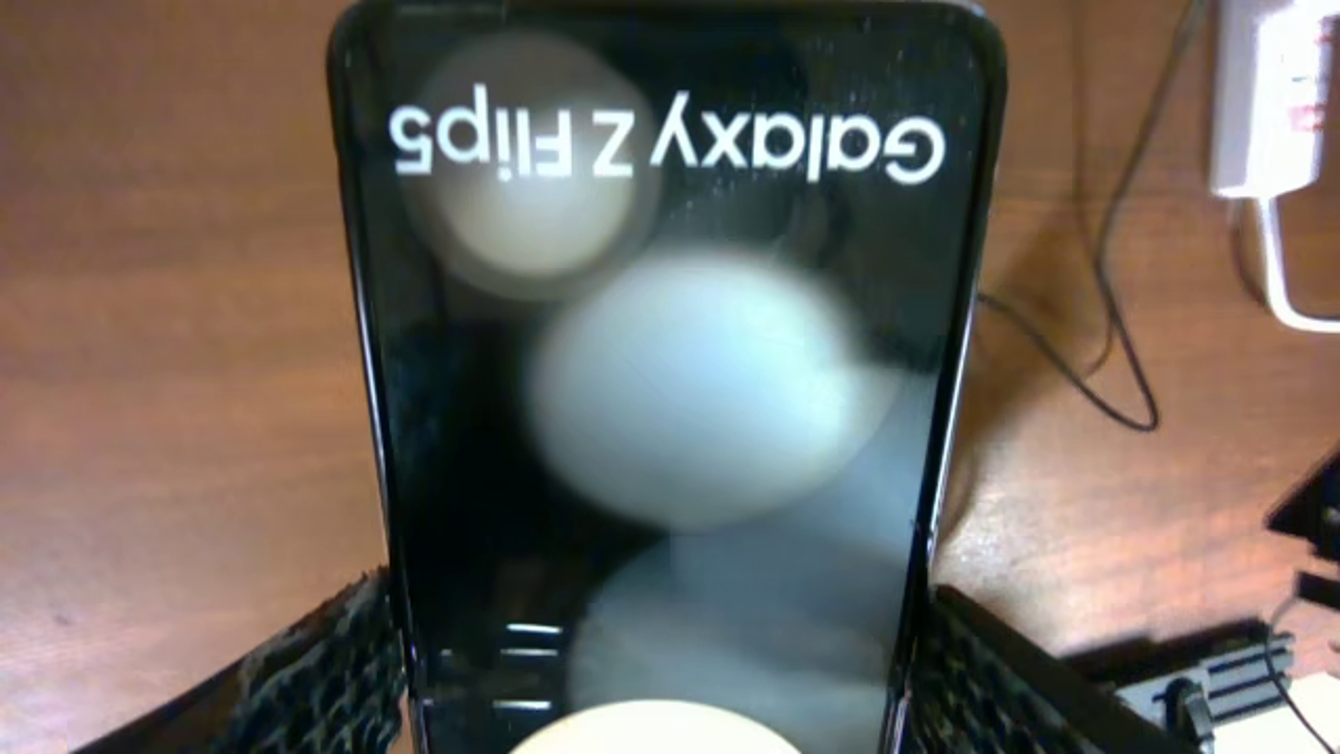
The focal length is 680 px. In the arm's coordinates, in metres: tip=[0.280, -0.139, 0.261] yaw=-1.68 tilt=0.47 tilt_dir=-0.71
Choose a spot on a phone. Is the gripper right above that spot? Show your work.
Phone: at (666, 187)
Where the gripper would land: (665, 619)
Offset right in the image ≈ -0.005 m
Offset up in the image ≈ 0.056 m
Image right, in the arm's axes = (cos(yaw), sin(yaw)) = (cos(-1.68), sin(-1.68)) = (-0.109, -0.994)
Image up, in the arm's axes = (-sin(yaw), cos(yaw)) = (0.994, -0.109)
Move = offset right × image right + offset up × image up = -0.005 × (-0.109, -0.994) + 0.056 × (0.994, -0.109) = (0.056, -0.001) m
Target = tip + move = (0.280, -0.139) + (0.056, -0.001) = (0.336, -0.140) m
Length of the move = √(0.056² + (-0.001)²) = 0.056 m
Lined up (within 0.02 m)? 0.056 ≥ 0.02, so no
